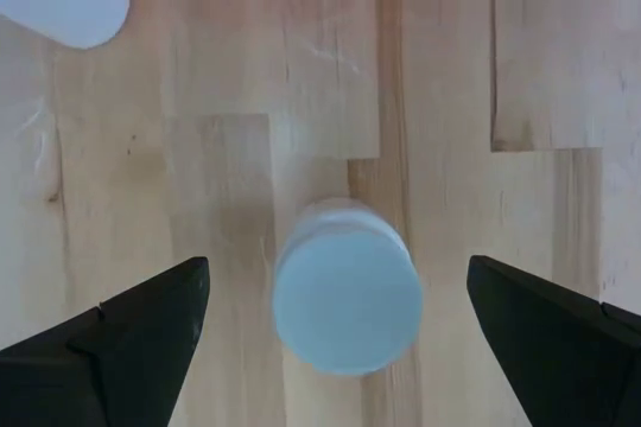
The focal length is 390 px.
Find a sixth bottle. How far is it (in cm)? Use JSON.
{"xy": [348, 288], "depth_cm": 9.0}
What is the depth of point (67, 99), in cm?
15.8
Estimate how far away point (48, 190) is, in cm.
16.3
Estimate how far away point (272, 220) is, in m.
0.161
